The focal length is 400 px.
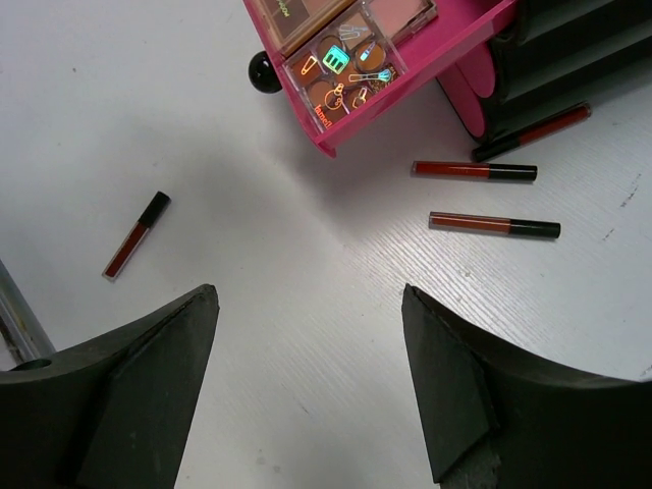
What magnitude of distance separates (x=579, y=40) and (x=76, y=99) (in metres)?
0.529

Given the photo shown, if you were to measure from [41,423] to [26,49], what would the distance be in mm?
665

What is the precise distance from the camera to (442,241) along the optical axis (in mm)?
347

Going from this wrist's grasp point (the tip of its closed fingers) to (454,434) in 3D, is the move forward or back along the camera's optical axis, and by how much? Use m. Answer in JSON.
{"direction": "back", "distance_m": 0.056}

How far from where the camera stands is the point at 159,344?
9.8 cm

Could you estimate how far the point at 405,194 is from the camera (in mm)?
365

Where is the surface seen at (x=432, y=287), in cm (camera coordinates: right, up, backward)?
(9.0, -3.2, -33.9)

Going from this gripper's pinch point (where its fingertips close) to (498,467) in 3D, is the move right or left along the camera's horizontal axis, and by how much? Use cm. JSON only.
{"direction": "right", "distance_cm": 3.8}

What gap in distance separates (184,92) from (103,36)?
0.165 metres

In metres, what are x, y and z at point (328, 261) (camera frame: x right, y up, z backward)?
(0.002, -0.010, -0.365)

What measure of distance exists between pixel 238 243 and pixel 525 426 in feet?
1.148

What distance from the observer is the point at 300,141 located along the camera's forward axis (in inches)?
15.91

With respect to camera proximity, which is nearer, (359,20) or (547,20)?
(547,20)

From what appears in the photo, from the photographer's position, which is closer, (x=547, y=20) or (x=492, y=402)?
(x=492, y=402)

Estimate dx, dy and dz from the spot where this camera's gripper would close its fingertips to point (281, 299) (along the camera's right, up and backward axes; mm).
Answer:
(-34, -28, -216)

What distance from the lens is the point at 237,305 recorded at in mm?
373

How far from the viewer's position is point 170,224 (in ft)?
1.352

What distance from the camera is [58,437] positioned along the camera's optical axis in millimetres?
62

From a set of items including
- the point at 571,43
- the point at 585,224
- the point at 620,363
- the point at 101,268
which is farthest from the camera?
the point at 101,268

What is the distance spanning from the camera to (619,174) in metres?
0.329

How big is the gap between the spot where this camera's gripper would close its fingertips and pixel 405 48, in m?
0.202

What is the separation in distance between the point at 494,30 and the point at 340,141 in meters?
0.110

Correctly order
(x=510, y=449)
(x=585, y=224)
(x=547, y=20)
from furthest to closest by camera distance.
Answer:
(x=585, y=224)
(x=547, y=20)
(x=510, y=449)

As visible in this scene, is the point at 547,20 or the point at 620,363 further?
the point at 620,363

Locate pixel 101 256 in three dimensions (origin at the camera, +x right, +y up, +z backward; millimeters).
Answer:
(-239, -6, -421)

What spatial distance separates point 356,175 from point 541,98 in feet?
0.538

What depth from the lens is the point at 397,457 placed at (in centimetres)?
31.1
